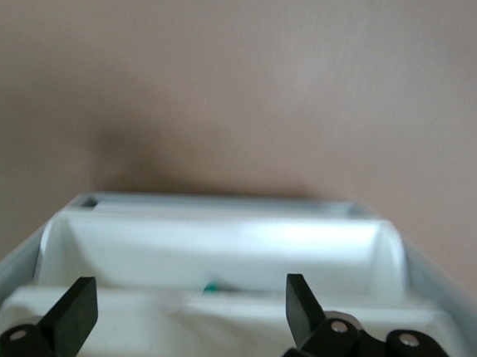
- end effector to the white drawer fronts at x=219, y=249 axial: 8 cm
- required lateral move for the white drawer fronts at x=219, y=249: right
